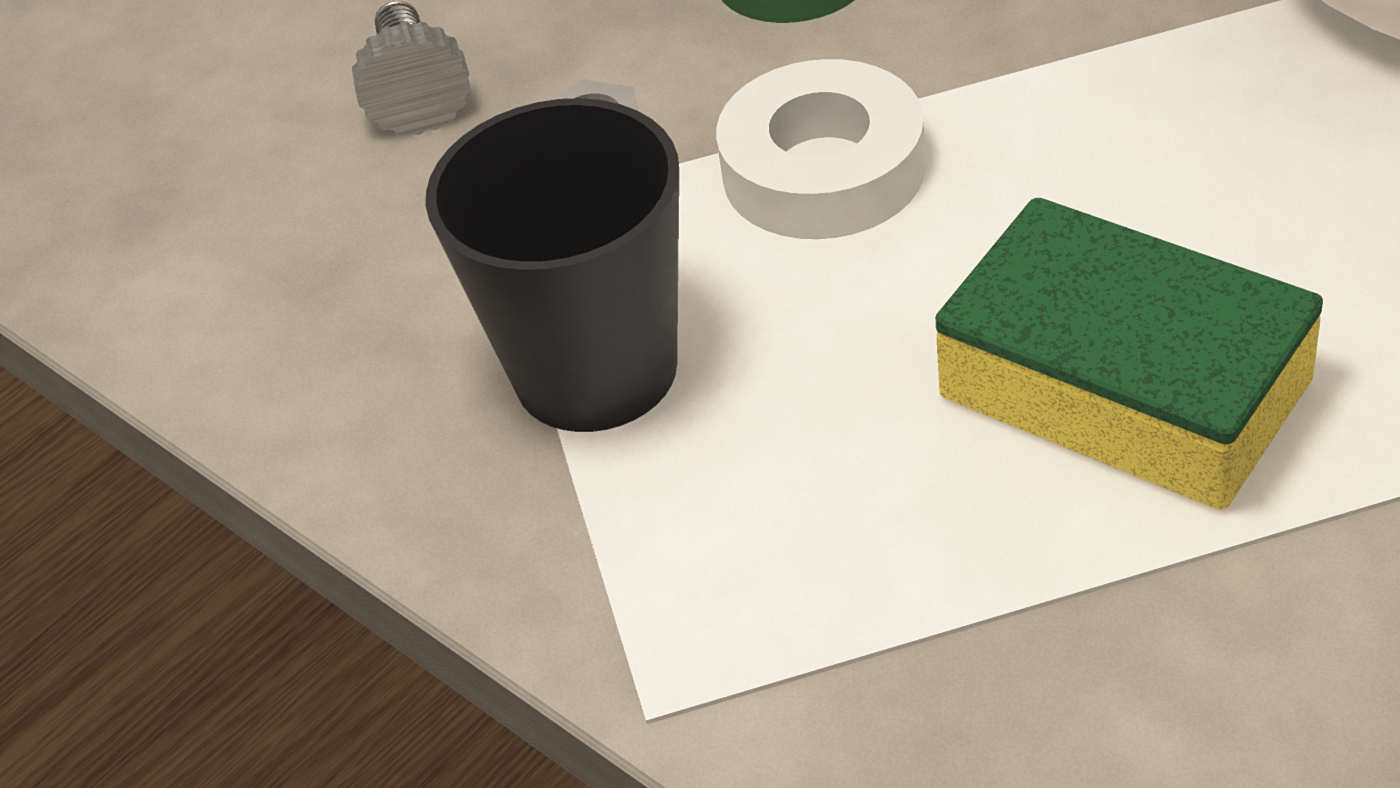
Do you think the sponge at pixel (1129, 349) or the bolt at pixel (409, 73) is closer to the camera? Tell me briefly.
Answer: The sponge, I think.
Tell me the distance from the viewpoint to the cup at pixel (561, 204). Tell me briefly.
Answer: Roughly 61.0 cm.
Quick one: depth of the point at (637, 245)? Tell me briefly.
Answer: The camera is 55.1 cm from the point at (637, 245).
